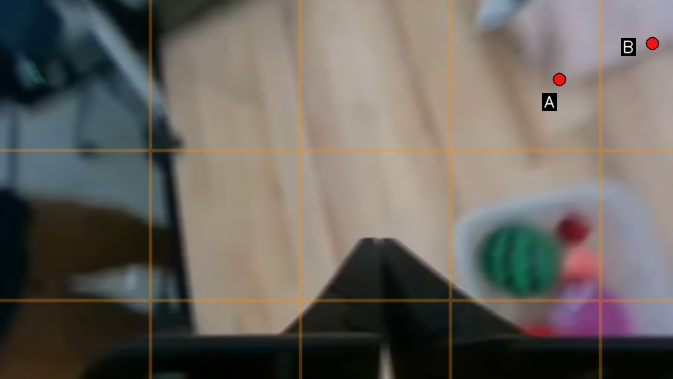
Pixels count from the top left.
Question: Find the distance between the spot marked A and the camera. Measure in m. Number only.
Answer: 0.333

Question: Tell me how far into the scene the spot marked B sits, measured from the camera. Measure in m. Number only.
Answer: 0.308

